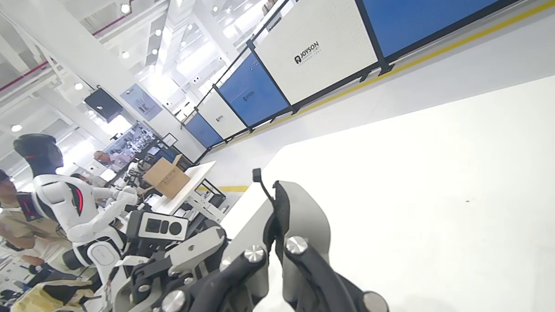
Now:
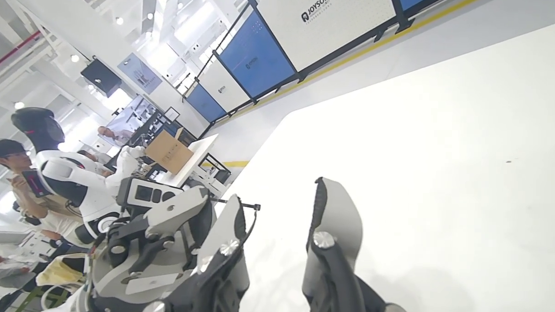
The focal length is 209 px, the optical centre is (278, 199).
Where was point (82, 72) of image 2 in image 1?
[85, 99]
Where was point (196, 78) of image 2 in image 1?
[195, 108]
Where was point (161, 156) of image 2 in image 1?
[158, 181]
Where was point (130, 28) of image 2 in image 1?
[134, 61]
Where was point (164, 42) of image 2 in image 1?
[166, 74]
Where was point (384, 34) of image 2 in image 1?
[368, 76]
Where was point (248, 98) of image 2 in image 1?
[244, 126]
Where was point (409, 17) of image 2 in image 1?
[389, 62]
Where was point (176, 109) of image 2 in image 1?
[174, 135]
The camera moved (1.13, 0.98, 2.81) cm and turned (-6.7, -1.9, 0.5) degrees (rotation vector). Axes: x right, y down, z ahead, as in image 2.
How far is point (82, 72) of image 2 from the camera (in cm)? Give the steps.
Match in image 1: (85, 99)
Lens distortion: too large to triangulate
Depth ≈ 349.5 cm
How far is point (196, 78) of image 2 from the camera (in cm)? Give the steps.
Match in image 1: (195, 108)
Lens distortion: small
Corrected for the turn = (195, 108) rotated by (6.7, 1.9, -0.5) degrees = (197, 79)
Disparity in x = 197 - 196 = 1 px, too small to triangulate
Depth ≈ 427.0 cm
